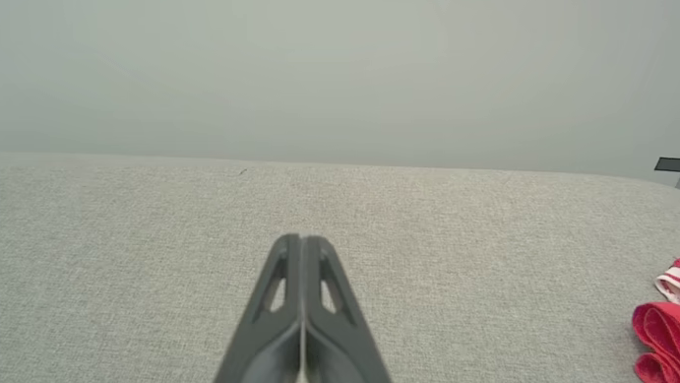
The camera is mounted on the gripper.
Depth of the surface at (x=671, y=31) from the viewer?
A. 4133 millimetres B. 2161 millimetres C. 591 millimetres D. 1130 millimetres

C

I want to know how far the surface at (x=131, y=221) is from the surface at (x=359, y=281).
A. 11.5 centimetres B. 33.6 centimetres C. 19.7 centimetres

C

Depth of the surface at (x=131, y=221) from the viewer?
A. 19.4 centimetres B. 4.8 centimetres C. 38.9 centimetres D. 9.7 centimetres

C

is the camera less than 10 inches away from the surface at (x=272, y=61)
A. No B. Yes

A

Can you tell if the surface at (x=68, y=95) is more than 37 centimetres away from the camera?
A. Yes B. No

A

